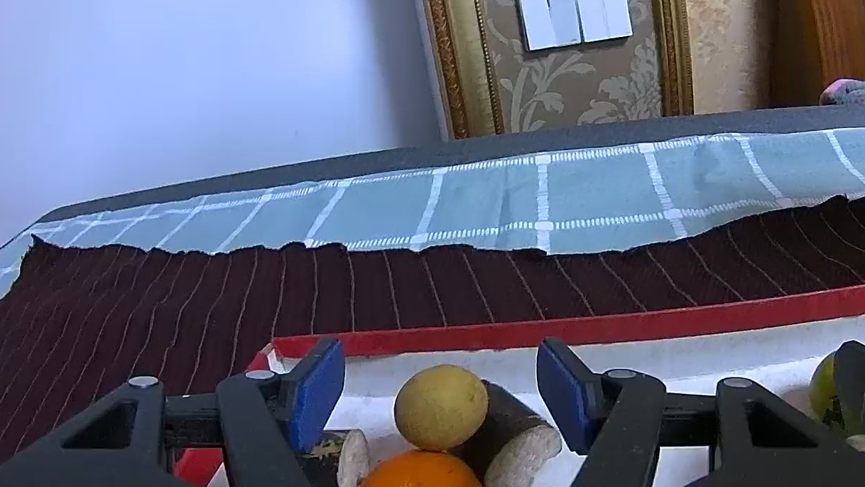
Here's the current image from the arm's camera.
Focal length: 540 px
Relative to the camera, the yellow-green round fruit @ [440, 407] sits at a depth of 6 in.
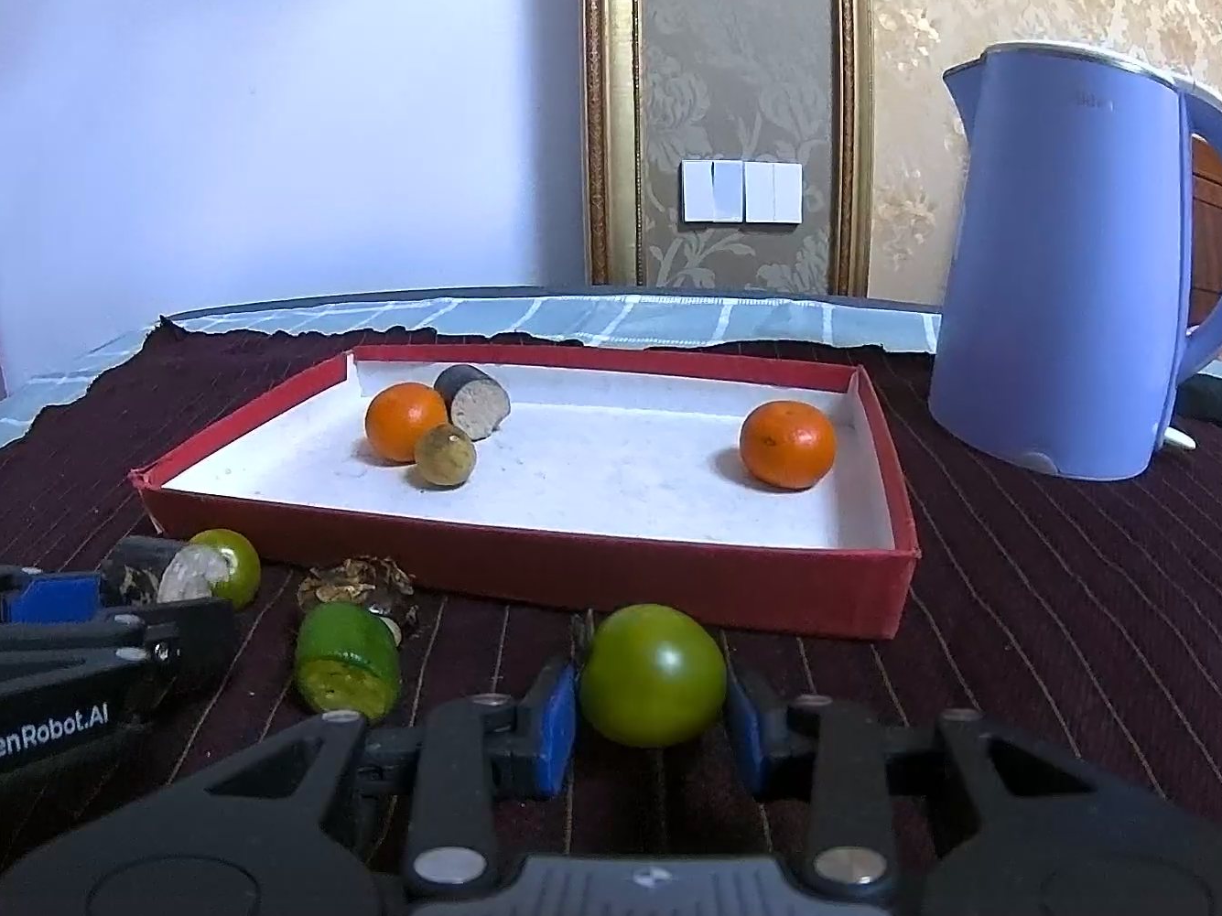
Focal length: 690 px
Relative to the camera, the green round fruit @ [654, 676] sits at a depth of 5 in.
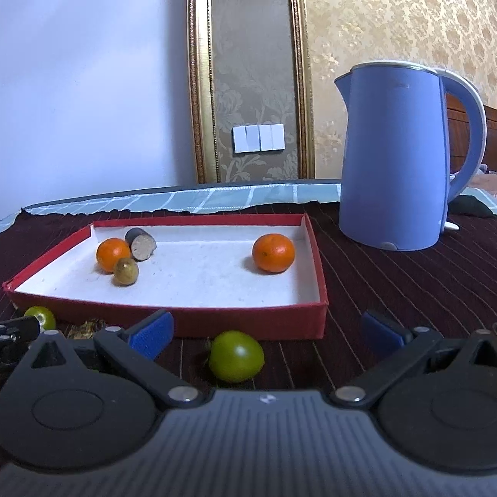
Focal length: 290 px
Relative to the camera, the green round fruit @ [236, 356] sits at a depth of 6 in.
